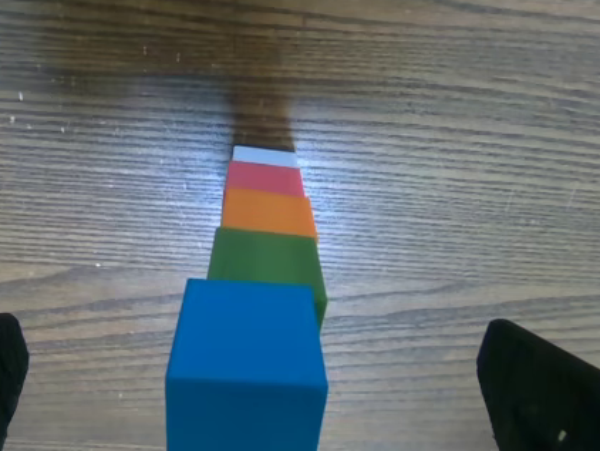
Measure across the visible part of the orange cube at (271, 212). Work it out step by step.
Physical span ≈ 2.7 cm
Edges: (224, 207), (311, 217)
Apparent span = √((311 − 224)² + (217 − 207)²) = 88 px
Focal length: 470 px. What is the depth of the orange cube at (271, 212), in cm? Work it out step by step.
Depth = focal length × physical span / apparent span = 470 × 2.7 / 88 = 14.4 cm
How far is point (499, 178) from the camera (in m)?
0.196
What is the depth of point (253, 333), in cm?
9.4
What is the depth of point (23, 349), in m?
0.100
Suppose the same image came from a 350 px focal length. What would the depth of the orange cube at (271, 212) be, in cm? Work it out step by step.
Depth = focal length × physical span / apparent span = 350 × 2.7 / 88 = 10.7 cm
